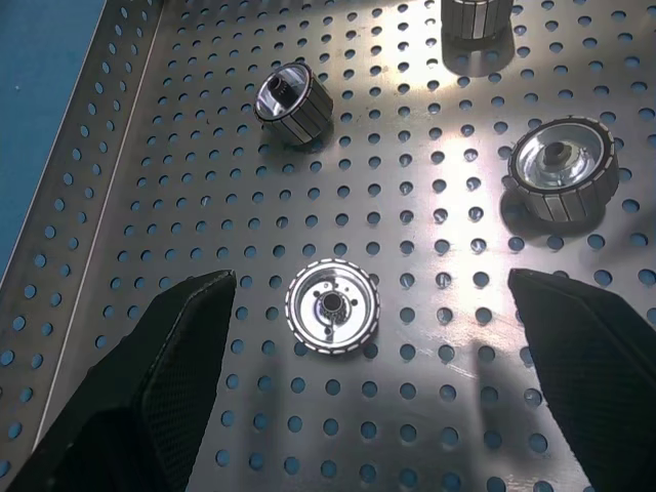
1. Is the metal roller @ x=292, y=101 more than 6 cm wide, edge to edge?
nope
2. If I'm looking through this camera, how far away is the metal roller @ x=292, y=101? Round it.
19 cm
